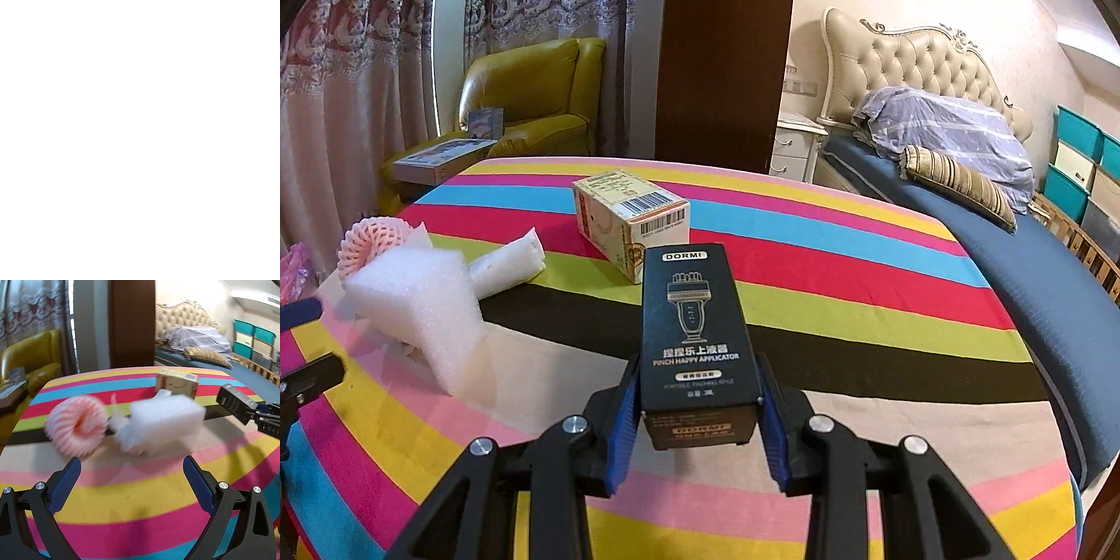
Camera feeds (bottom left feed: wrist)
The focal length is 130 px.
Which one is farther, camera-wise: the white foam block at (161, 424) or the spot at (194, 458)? The spot at (194, 458) is farther.
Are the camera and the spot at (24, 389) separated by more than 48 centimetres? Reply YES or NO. YES
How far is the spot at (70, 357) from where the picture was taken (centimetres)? The camera is 135.7 centimetres from the spot at (70, 357).
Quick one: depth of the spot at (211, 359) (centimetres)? Looks like 118.5 centimetres.
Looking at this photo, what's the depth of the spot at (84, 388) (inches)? Looks like 13.5 inches.
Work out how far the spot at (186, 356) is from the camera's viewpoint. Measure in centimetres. Roughly 134.4 centimetres from the viewpoint.
